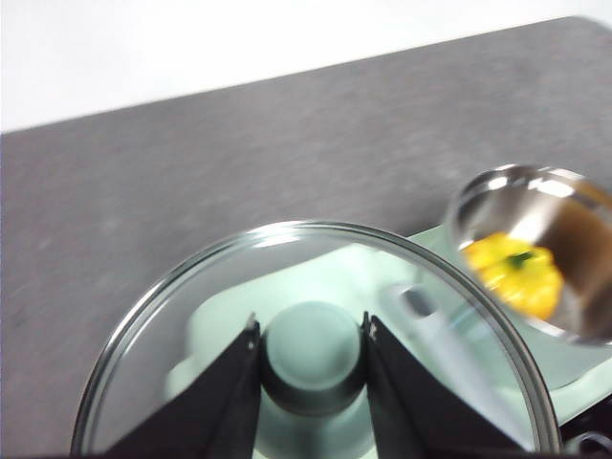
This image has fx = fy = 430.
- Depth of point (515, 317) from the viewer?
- 27.7 cm
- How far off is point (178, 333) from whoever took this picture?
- 17.6 cm
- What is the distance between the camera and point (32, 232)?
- 45.4 cm
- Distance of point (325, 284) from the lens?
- 19.2 cm
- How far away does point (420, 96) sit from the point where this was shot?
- 66.9 cm
